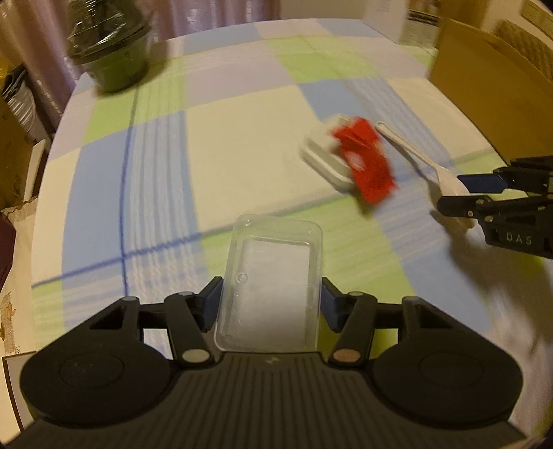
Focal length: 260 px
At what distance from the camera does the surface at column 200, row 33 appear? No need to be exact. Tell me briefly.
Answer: That's 40 cm.
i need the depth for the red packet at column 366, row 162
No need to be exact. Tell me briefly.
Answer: Around 19 cm.
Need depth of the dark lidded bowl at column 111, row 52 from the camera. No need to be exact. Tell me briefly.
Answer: Around 23 cm.
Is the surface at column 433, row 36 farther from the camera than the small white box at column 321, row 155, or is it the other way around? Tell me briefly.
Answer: The surface at column 433, row 36 sits farther back.
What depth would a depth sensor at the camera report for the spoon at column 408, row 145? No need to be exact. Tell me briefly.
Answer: It's 23 cm away.
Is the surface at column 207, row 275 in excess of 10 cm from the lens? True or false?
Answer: True.
